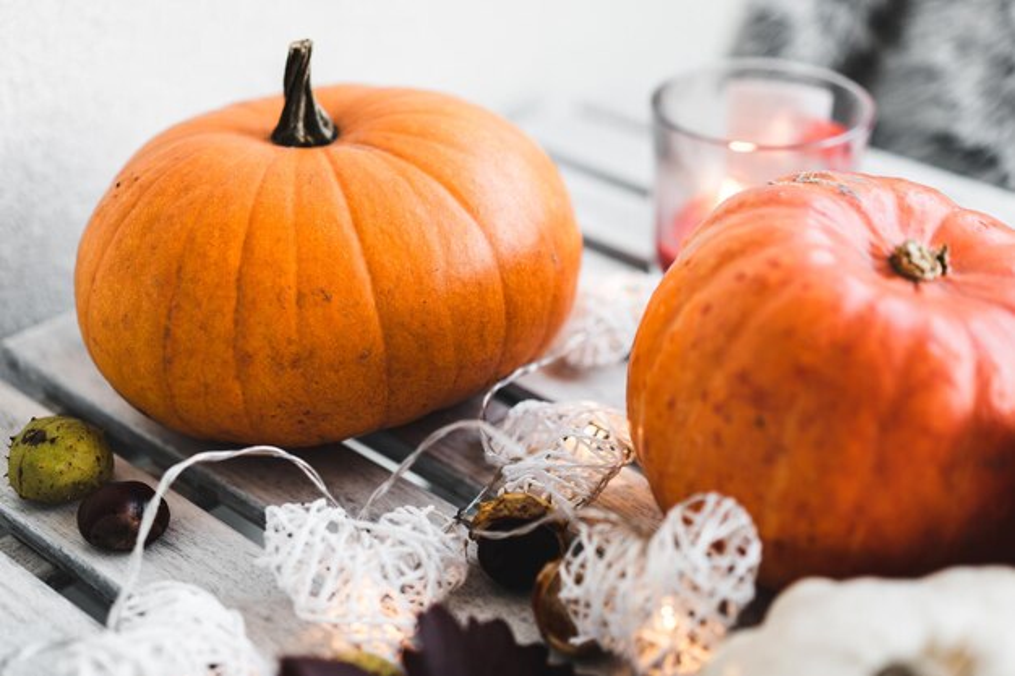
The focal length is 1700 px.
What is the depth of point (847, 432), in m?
0.498
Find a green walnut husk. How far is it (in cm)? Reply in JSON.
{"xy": [59, 459], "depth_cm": 58.4}
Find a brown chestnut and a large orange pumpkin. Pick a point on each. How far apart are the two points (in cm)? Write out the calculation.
Brown chestnut: at (516, 548), depth ≈ 55.2 cm
Large orange pumpkin: at (323, 261), depth ≈ 57.6 cm
Difference in the image plane ≈ 11.5 cm
Depth difference = 57.6 − 55.2 = 2.4 cm
Straight-line distance = √(difference in the image plane² + depth difference²) = √(11.5² + 2.4²) = 11.7 cm
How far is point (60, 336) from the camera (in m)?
0.696
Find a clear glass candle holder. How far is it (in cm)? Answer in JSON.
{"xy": [748, 135], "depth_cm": 79.9}
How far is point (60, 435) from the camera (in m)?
0.588
